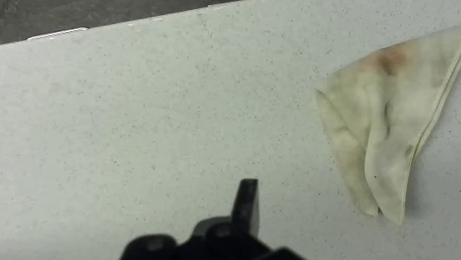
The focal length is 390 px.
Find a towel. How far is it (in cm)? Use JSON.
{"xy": [380, 99], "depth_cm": 46.7}
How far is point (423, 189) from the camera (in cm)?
50.6
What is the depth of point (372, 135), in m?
0.485
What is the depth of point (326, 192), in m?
0.511
